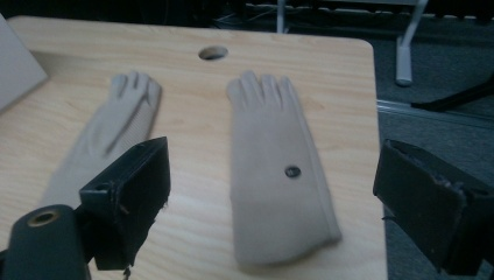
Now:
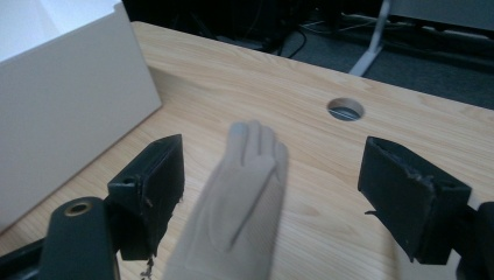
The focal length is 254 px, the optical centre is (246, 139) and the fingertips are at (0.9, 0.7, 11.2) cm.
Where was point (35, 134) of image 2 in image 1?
out of view
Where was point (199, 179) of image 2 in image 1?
[83, 121]
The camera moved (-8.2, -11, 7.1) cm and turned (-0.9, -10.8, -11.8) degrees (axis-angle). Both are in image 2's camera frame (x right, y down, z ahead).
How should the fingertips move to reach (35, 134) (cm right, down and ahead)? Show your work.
In image 1: out of view, so can't triangulate
Depth ≈ 24.9 cm
Right of the camera ≈ -20.9 cm
Down from the camera ≈ -0.5 cm
From the fingertips = (right, down, depth) - fingertips = (-20.9, -0.5, 24.9) - (0.9, 0.7, 11.2) = (-21.8, -1.2, 13.7) cm
Between the fingers? no
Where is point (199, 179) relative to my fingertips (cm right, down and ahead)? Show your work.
In image 1: (83, 121)
Lens distortion: small
Corrected for the turn = (83, 121) rotated by (0.9, 10.8, 11.8) degrees = (150, 93)
Disparity in y = 93 - 179 = -86 px
Pixels from centre = 93 - 139 = -46 px
Depth = (focal length × move down - pixels from centre × move ahead) / disparity = (254 × (-11) - (-46) × 7.1) / (-86) = (-2794 - (-326.6)) / (-86) = -2467.4 / (-86) = 28.7 cm
Right of the camera = (x - centre x) × depth / focal length = (199 - 246) × 28.7 / 254 = -5.3 cm
Down from the camera = (y - centre y) × depth / focal length = (179 - 139) × 28.7 / 254 = 4.5 cm
From the fingertips = (right, down, depth) - fingertips = (-5.3, 4.5, 28.7) - (0.9, 0.7, 11.2) = (-6.2, 3.8, 17.5) cm
Between the fingers? no
